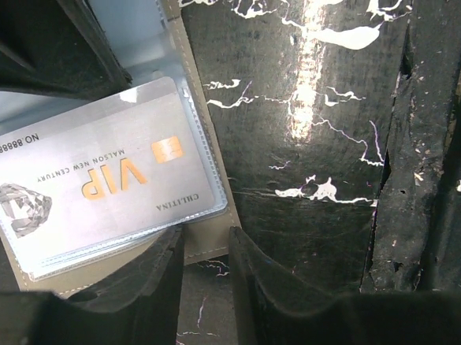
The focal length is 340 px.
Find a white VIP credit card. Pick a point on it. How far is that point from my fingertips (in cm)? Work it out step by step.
Where the fingertips would meet: pixel (204, 232), depth ≈ 14.9 cm
White VIP credit card: pixel (94, 177), depth ≈ 13.9 cm
Ahead = object depth - fingertip depth = 13.9 - 14.9 = -1.0 cm
Right of the fingertips ≈ -4.5 cm
Down from the fingertips ≈ -2.4 cm
Total distance = √(ahead² + right² + down²) = √((-1.0)² + (-4.5)² + (-2.4)²) = 5.2 cm
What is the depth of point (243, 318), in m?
0.096
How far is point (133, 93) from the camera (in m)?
0.131
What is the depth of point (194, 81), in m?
0.139
